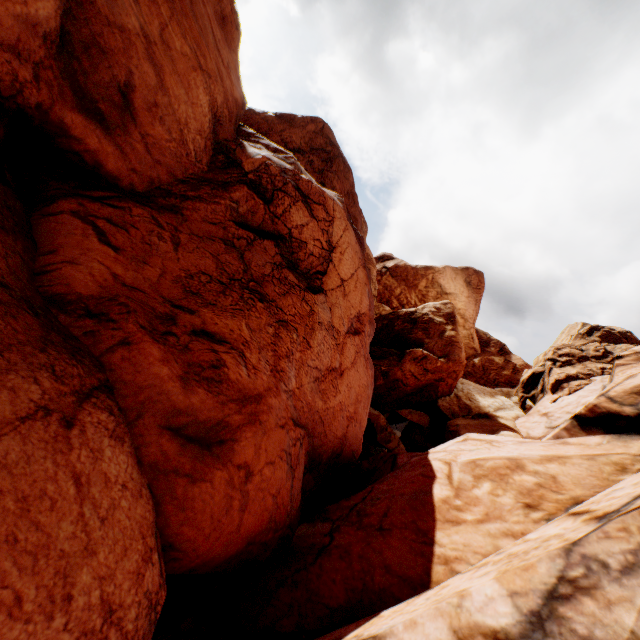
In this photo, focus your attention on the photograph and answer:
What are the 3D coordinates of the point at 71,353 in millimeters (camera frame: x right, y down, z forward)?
(-4356, 587, 5609)

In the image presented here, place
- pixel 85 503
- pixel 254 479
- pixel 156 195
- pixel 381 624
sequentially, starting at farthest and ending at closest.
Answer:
1. pixel 156 195
2. pixel 254 479
3. pixel 381 624
4. pixel 85 503

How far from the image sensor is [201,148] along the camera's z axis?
12383 millimetres

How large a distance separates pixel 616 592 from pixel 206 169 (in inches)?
584

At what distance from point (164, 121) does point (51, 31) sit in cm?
324

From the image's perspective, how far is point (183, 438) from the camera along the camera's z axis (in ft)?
20.3

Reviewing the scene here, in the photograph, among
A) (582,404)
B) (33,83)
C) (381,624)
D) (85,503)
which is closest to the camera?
(85,503)

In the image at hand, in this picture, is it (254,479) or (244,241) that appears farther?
(244,241)

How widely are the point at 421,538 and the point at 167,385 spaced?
6870 millimetres

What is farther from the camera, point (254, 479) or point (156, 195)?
point (156, 195)

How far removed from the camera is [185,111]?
38.0ft

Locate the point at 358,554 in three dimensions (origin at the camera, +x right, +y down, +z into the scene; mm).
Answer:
(946, 5759, 7859)

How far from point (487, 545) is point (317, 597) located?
159 inches

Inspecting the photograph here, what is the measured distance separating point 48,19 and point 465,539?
51.2ft

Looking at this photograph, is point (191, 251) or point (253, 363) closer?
point (253, 363)

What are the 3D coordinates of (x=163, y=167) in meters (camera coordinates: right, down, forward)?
(-5.27, -5.14, 10.78)

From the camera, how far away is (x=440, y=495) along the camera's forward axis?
8609 mm

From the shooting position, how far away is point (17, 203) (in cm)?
746

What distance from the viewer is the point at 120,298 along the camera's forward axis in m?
6.39

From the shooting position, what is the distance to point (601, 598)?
3.42 m

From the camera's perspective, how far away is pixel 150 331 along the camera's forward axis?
252 inches

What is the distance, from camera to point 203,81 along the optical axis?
12602 millimetres

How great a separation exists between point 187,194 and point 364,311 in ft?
32.1
